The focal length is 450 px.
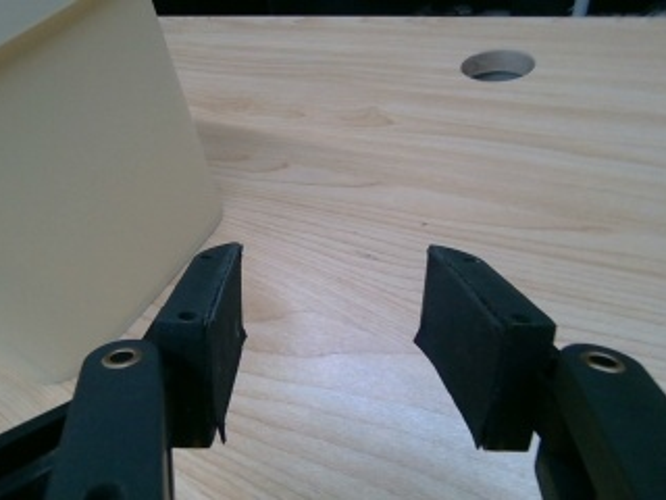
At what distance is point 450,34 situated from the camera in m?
0.39

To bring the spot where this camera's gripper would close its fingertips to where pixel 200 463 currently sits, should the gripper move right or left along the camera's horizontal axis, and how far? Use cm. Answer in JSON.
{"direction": "left", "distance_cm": 5.0}

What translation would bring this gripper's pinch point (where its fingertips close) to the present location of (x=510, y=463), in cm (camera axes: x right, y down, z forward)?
(6.0, 6.5, 4.3)

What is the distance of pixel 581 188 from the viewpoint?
0.24 meters

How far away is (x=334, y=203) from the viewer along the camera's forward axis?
0.26 meters

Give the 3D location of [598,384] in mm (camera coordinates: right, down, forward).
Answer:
(36, 18, 65)

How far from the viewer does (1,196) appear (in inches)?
5.85

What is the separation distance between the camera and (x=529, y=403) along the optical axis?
0.08 m

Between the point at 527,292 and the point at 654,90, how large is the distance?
183 mm

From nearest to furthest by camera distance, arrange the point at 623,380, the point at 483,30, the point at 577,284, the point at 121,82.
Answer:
the point at 623,380 → the point at 121,82 → the point at 577,284 → the point at 483,30

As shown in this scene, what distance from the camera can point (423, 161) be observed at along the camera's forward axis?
275mm

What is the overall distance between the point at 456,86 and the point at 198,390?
0.31m

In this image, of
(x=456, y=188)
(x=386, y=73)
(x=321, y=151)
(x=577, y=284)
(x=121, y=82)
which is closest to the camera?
(x=121, y=82)

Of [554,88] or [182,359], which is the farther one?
[554,88]

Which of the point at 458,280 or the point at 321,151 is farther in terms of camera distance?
the point at 321,151

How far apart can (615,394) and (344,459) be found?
120 millimetres

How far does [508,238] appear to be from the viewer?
0.22 meters

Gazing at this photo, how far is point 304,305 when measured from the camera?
213 millimetres

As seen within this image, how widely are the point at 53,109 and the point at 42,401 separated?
131 millimetres

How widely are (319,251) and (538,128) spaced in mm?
156

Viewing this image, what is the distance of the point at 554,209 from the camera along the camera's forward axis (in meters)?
0.23

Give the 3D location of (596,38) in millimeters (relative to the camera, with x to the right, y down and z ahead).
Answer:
(192, -155, 346)

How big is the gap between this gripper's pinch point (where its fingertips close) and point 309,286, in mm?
109

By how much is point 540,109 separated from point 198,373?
0.29 meters

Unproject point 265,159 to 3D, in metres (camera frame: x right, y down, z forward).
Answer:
(-0.046, -0.061, 0.302)

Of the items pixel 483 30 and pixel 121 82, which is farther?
pixel 483 30

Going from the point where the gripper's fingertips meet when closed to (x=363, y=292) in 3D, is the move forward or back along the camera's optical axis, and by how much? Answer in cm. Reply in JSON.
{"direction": "forward", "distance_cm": 10.1}
